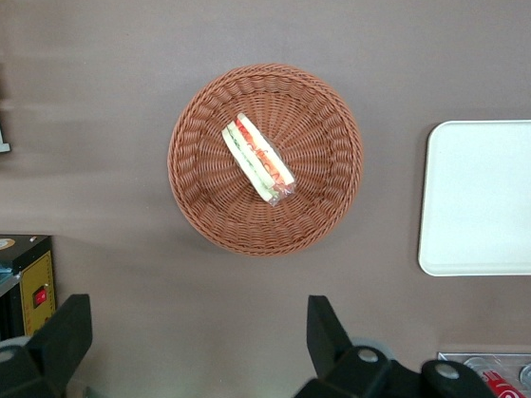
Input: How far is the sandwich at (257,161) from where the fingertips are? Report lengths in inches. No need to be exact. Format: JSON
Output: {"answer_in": 14}
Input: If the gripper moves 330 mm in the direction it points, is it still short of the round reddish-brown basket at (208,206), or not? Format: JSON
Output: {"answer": true}
